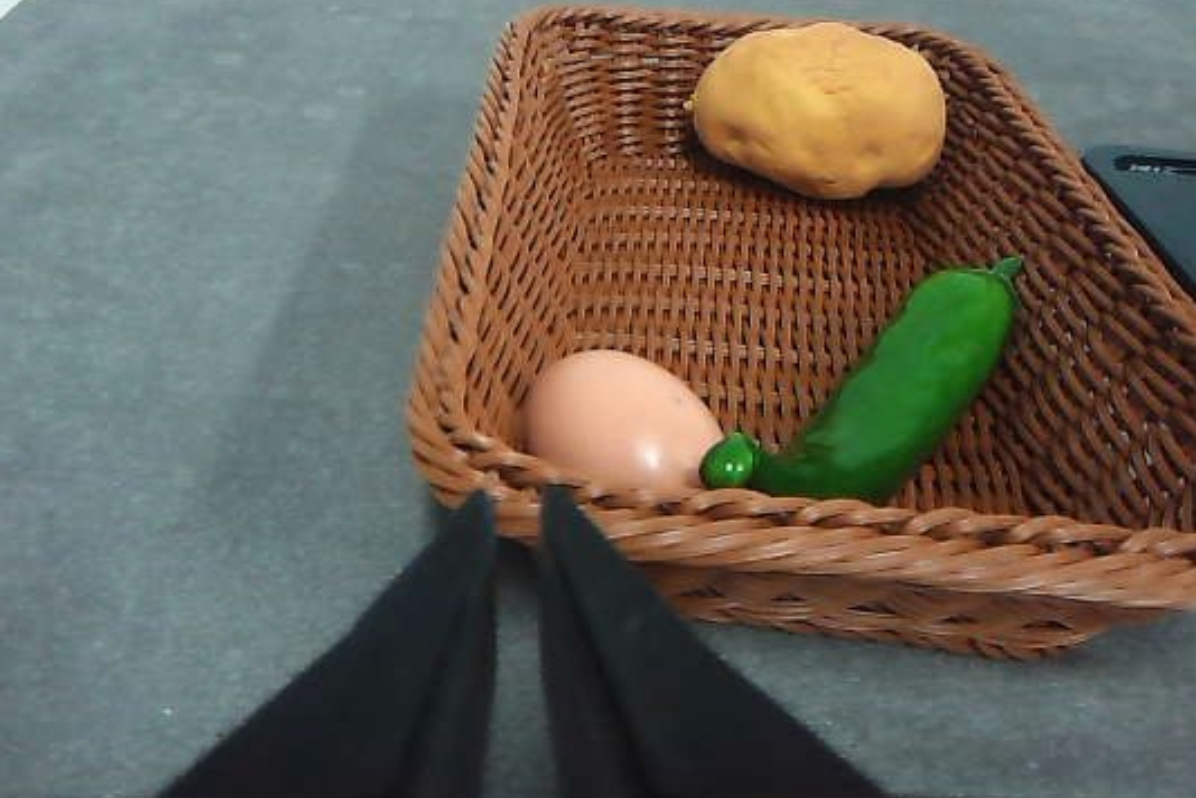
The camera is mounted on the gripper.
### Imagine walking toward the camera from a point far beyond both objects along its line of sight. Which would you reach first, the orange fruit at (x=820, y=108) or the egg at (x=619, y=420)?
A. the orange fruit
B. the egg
A

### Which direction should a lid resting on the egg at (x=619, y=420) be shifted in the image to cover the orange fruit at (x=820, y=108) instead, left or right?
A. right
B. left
A

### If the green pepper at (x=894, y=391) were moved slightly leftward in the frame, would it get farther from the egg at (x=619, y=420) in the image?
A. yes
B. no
B

